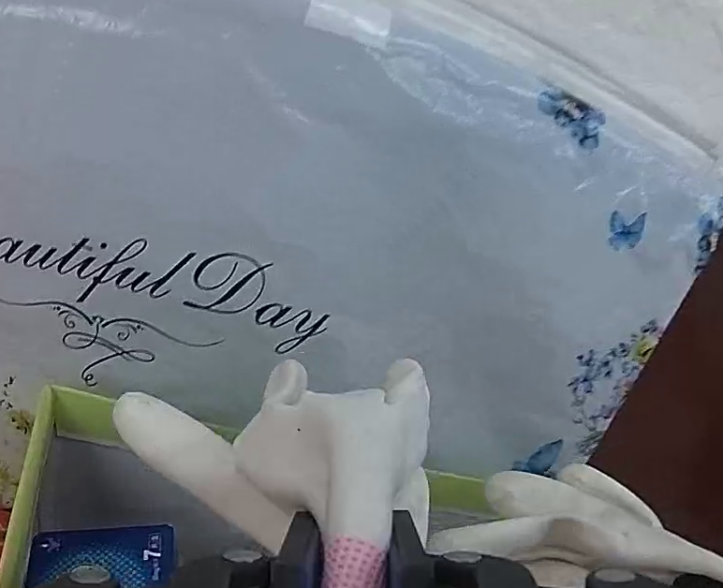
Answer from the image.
How far does the camera sit from the spot at pixel [658, 32]? Answer in m. 0.264
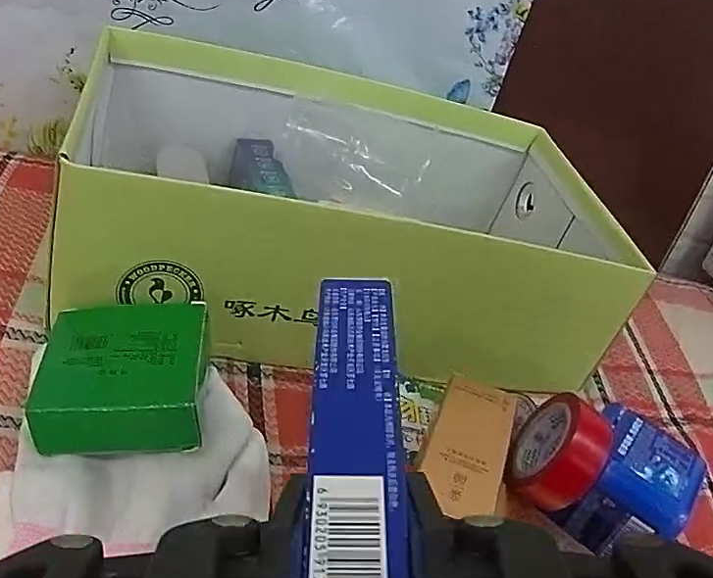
How far does the camera sit from the spot at pixel [376, 341]? Answer in m. 0.163
